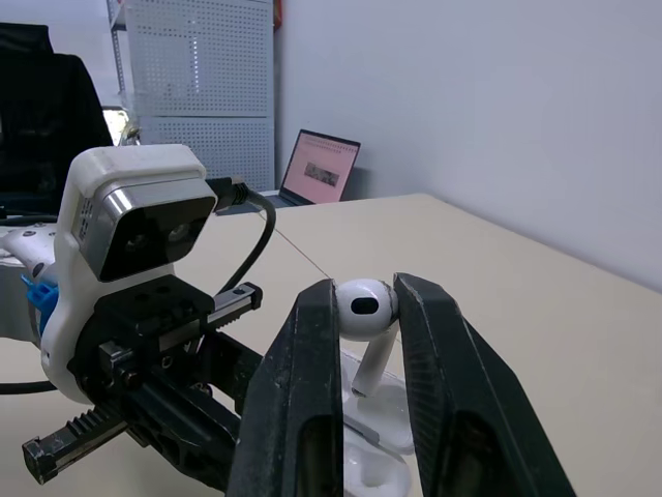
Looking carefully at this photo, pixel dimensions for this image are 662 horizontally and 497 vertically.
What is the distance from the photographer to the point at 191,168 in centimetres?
15.3

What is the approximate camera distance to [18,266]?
7.50 inches

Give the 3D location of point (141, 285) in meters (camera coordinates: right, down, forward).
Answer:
(-0.080, 0.015, 0.168)

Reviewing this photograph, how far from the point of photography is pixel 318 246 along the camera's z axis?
58.1 cm

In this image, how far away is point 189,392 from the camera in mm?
138

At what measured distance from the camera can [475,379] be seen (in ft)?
0.21

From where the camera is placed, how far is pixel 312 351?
2.68 inches

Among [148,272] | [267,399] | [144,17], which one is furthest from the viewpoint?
[144,17]

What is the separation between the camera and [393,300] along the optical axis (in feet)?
0.31

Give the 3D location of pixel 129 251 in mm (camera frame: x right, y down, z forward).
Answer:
(-72, 1, 143)

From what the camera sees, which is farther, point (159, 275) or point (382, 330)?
point (159, 275)

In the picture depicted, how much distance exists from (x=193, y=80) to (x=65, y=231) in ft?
4.28

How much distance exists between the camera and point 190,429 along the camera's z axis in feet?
0.41

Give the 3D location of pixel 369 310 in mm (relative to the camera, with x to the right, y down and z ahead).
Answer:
(9, 14, 93)

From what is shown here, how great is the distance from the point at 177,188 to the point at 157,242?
2.3 cm

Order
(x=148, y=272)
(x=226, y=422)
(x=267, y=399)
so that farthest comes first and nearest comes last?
(x=148, y=272) → (x=226, y=422) → (x=267, y=399)

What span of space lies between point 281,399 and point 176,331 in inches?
4.31

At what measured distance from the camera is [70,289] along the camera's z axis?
0.498 feet

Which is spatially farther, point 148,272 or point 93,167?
point 148,272

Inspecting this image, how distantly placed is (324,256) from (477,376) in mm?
495

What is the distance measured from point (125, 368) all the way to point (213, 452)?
0.05 meters

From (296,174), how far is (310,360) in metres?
1.17
